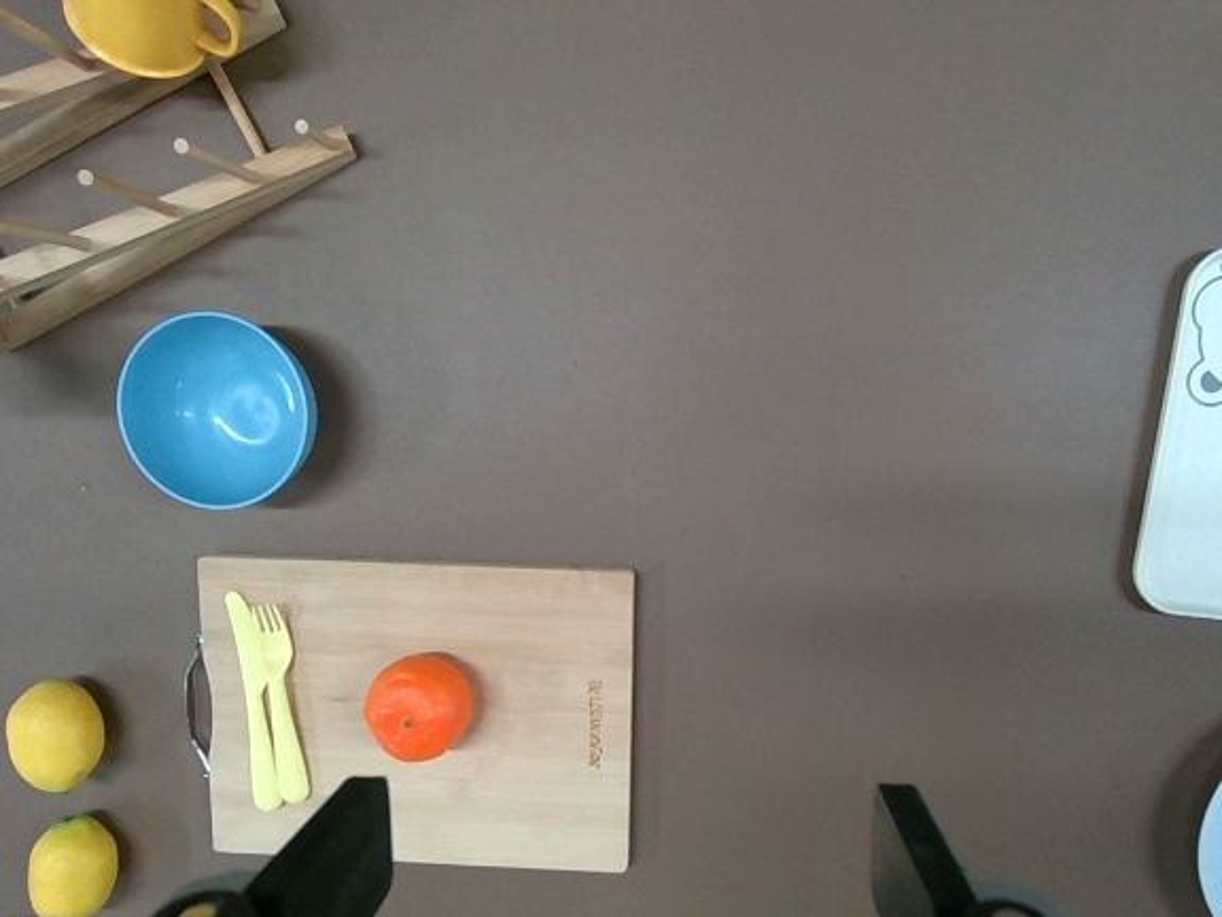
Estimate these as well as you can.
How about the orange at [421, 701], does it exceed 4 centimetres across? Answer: Yes
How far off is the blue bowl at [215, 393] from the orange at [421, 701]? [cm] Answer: 27.1 centimetres
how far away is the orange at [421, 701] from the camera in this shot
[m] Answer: 0.568 metres
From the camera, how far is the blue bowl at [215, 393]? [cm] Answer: 59.4 centimetres
